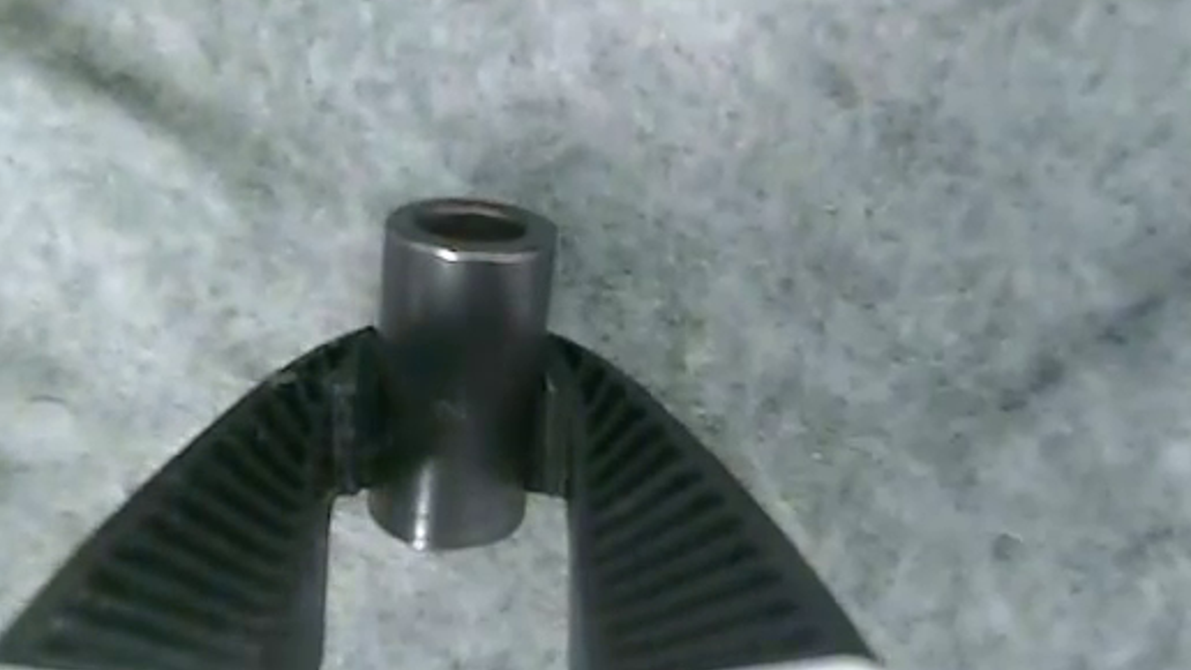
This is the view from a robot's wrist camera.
the held sleeve maximum length - 1.5 in
estimated width of the held sleeve - 0.7 in
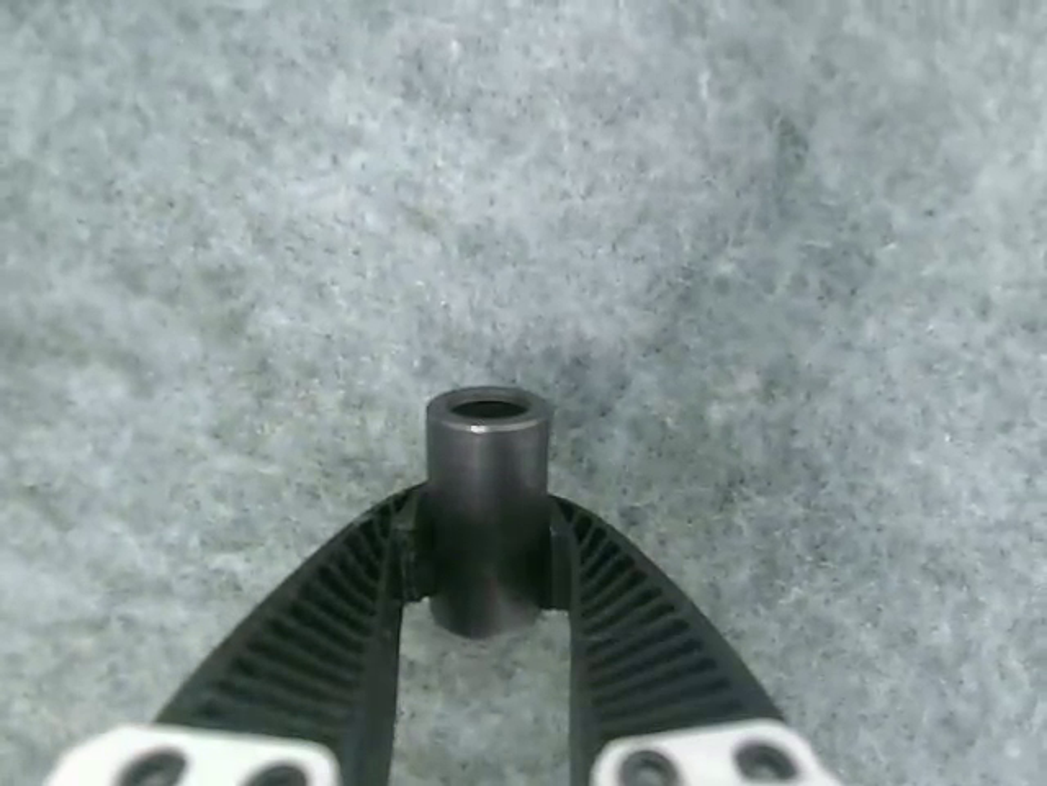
the dark cylindrical sleeve maximum length - 1.5 in
estimated width of the dark cylindrical sleeve - 0.8 in
